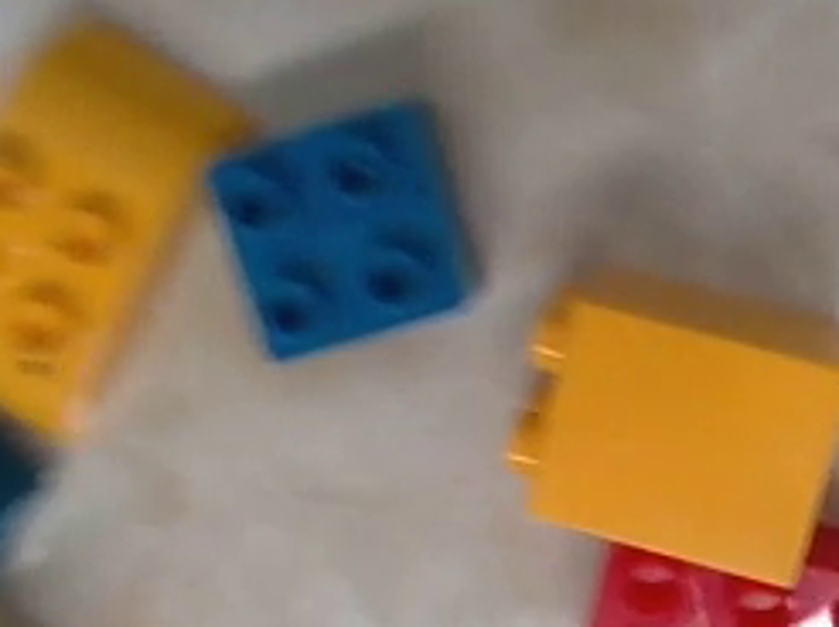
<question>Suppose an object were set at the exact midpoint of the yellow-orange lego at pixel (680, 427) and the blue lego at pixel (339, 209). Would it show up right of the yellow-orange lego at pixel (680, 427) in the image?</question>
<answer>No</answer>
<question>If the yellow-orange lego at pixel (680, 427) started tipping sideways toward the blue lego at pixel (339, 209), which side of the yellow-orange lego at pixel (680, 427), right or left as the camera sees it, would need a brace?</question>
<answer>Left</answer>
